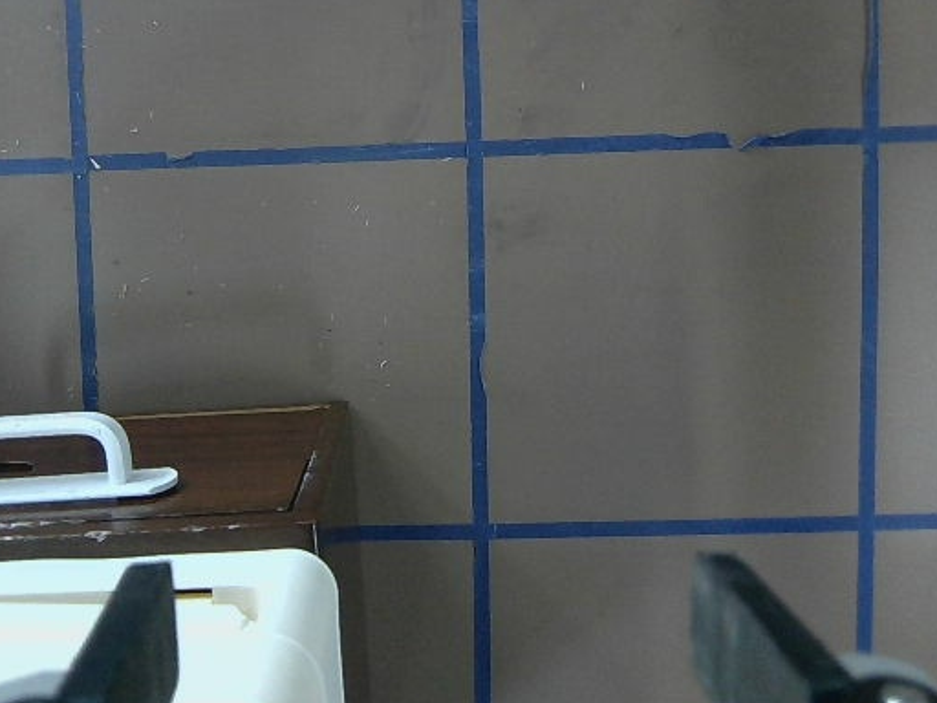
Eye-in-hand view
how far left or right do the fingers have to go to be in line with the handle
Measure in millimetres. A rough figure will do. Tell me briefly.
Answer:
From here, 134 mm to the left.
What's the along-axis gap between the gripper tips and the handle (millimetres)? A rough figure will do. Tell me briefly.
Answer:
About 218 mm.
